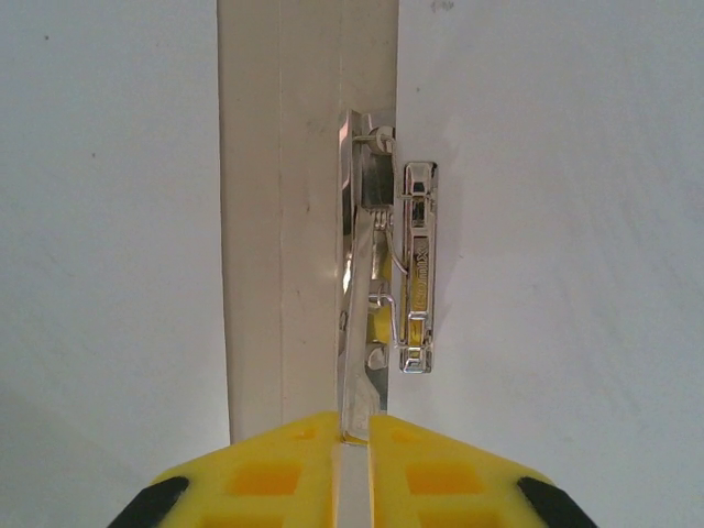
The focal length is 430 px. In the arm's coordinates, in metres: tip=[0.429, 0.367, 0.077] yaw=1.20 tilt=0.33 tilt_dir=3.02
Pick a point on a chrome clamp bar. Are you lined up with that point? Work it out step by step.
Chrome clamp bar: pixel (419, 264)
Going straight down, the gripper lands at: (369, 355)
Error right in the picture: about 0.017 m
Error up in the picture: about 0.031 m
Picture right, in the arm's axes = (cos(yaw), sin(yaw)) = (cos(1.20), sin(1.20)) = (0.362, 0.932)
Picture up, in the arm's axes = (-sin(yaw), cos(yaw)) = (-0.932, 0.362)
Move = error right * picture right + error up * picture up = 0.017 * (0.362, 0.932) + 0.031 * (-0.932, 0.362) = (-0.023, 0.027) m
New position = tip + move = (0.429, 0.367) + (-0.023, 0.027) = (0.406, 0.394) m
Length of the move = sqrt((-0.023)^2 + 0.027^2) = 0.035 m
Lined up (within 0.02 m)? 0.035 >= 0.02, so no
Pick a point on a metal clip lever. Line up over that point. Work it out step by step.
Metal clip lever: pixel (361, 275)
Going straight down, the gripper lands at: (369, 355)
Error right in the picture: about -0.003 m
Error up in the picture: about 0.027 m
Picture right, in the arm's axes = (cos(yaw), sin(yaw)) = (cos(1.20), sin(1.20)) = (0.362, 0.932)
Picture up, in the arm's axes = (-sin(yaw), cos(yaw)) = (-0.932, 0.362)
Move = error right * picture right + error up * picture up = -0.003 * (0.362, 0.932) + 0.027 * (-0.932, 0.362) = (-0.026, 0.007) m
New position = tip + move = (0.429, 0.367) + (-0.026, 0.007) = (0.403, 0.374) m
Length of the move = sqrt((-0.026)^2 + 0.007^2) = 0.027 m
Lined up before the move (within 0.02 m)? 0.027 >= 0.02, so no
